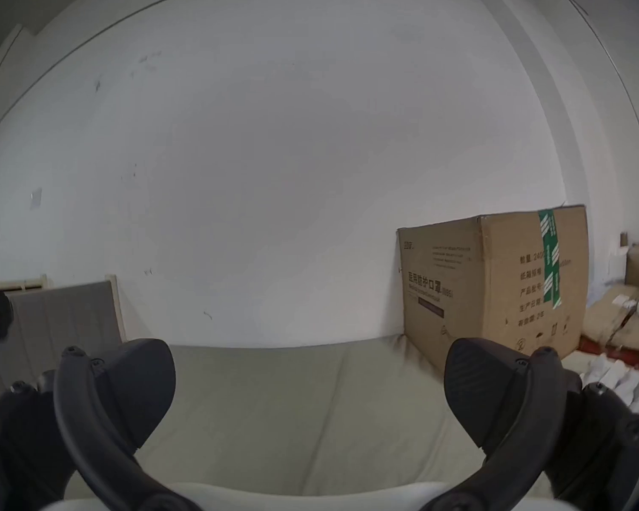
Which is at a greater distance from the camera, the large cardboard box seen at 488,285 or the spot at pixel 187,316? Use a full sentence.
Comparing the spot at pixel 187,316 and the large cardboard box seen at 488,285, the more distant object is the spot at pixel 187,316.
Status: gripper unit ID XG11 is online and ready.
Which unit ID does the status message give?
The unit ID is XG11.
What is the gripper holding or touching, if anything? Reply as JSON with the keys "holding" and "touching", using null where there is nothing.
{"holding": null, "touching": null}
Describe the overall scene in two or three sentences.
Two dark gripper fingers reach in from the bottom corners over a surface covered with greenish-grey cloth, in front of a plain pale wall. A big cardboard box stands on the right, with more items partly visible beyond it. On the left is a grey panel with a light-coloured edge.
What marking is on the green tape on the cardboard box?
White diagonal stripes
